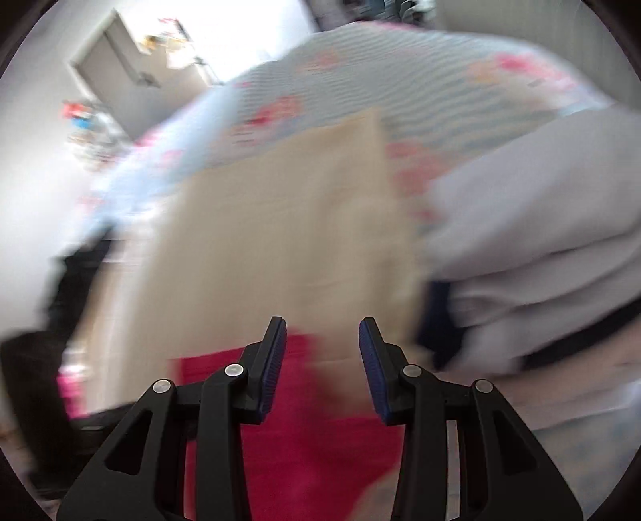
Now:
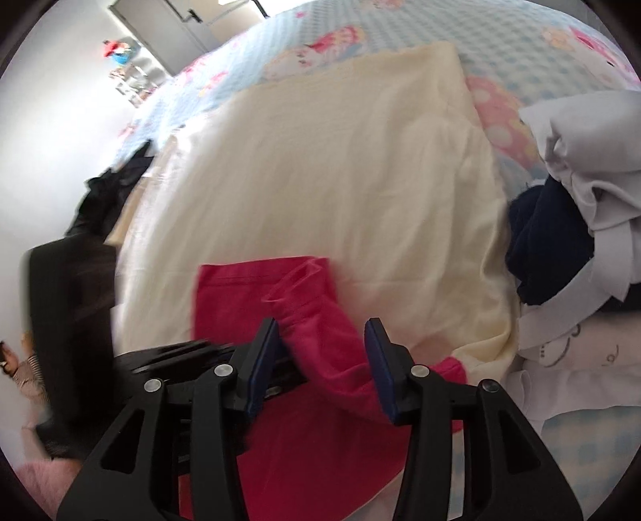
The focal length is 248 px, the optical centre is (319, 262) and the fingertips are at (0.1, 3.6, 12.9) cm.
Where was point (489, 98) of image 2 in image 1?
[410, 163]
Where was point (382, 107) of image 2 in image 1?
[313, 192]
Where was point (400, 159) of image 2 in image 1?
[328, 247]
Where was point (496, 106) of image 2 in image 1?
[415, 172]
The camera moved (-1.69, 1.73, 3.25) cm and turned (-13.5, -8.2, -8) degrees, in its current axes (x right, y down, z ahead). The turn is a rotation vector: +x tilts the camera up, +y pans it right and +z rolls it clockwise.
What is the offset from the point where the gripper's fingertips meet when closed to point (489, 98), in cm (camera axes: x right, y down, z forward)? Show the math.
Same point in image 1: (410, 163)
Lens distortion: too large to triangulate
Estimated depth ≈ 14.2 cm
Right of the camera ≈ 15.0 cm
Down from the camera ≈ -14.4 cm
From the fingertips = (right, down, depth) − fingertips = (15.0, -14.4, 14.2) − (0.1, 3.6, 12.9) = (14.9, -18.0, 1.3) cm
Between the fingers? no
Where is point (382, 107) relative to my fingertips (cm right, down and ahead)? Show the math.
Same point in image 1: (313, 192)
Lens distortion: too large to triangulate
Estimated depth ≈ 19.3 cm
Right of the camera ≈ 5.9 cm
Down from the camera ≈ -14.5 cm
From the fingertips = (right, down, depth) − fingertips = (5.9, -14.5, 19.3) − (0.1, 3.6, 12.9) = (5.8, -18.1, 6.4) cm
Between the fingers? no
